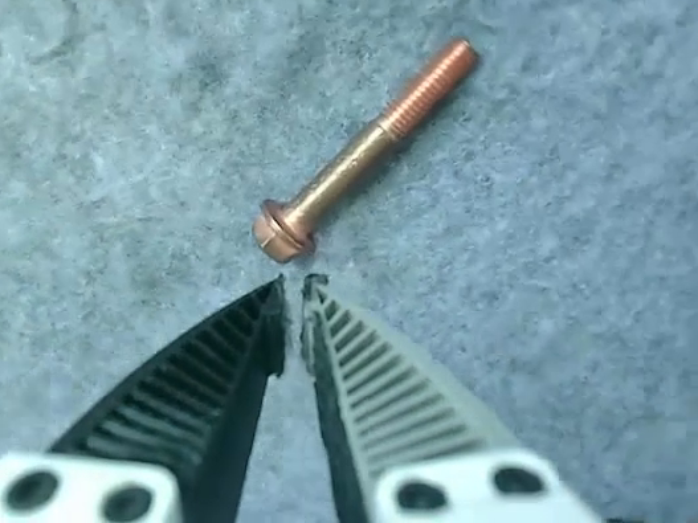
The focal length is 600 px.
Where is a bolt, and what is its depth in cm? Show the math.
Position in the image: (358, 152)
Endpoints: (261, 248), (475, 65)
Size in the image = sqrt((475 - 261)^2 + (248 - 65)^2) = 282 px
True size ≈ 7.3 cm
Distance from the camera = focal length * true size / size in the image = 600 * 7.3 / 282 = 15.5 cm
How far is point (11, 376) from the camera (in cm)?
19.9
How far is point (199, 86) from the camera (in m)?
0.163
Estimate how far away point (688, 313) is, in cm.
16.7
